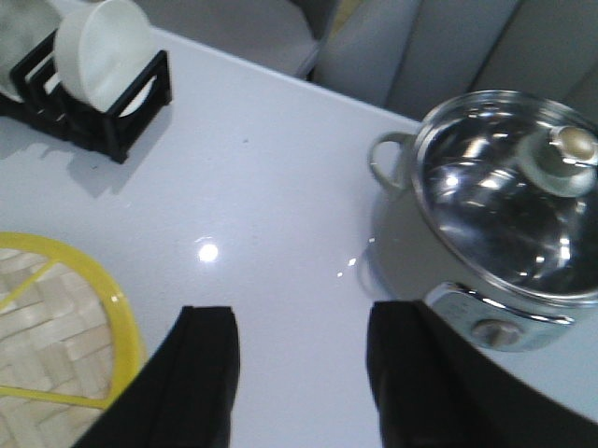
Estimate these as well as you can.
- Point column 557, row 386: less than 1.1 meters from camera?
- yes
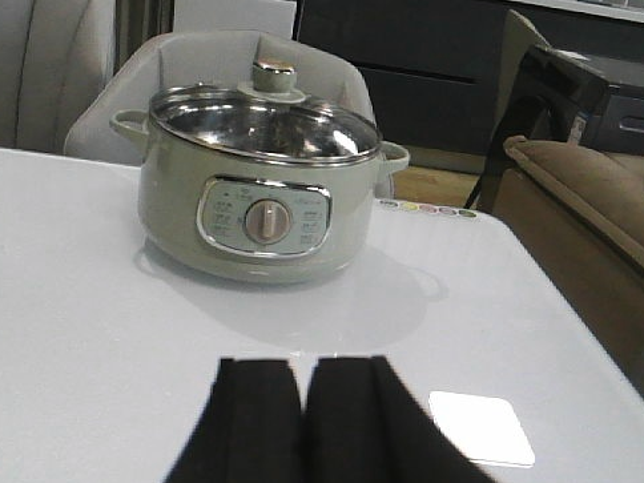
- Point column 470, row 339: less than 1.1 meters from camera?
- yes
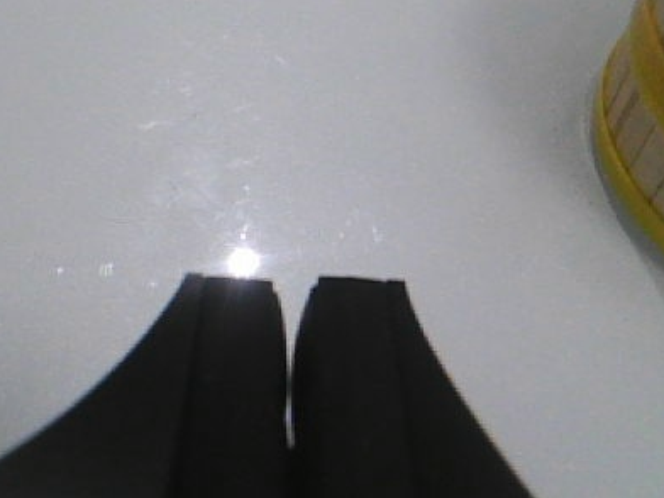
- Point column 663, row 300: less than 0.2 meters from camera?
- no
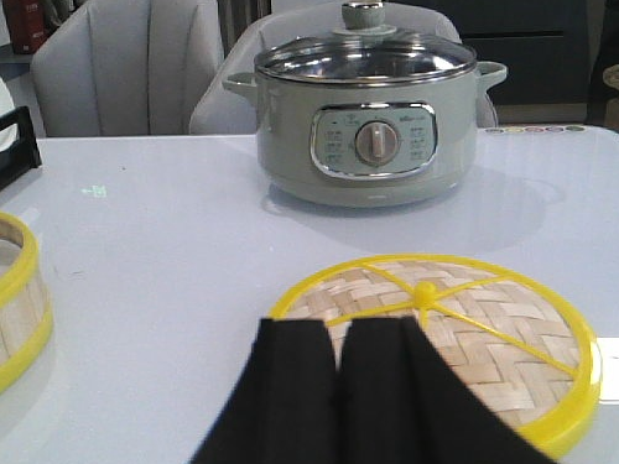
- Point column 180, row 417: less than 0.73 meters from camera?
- yes
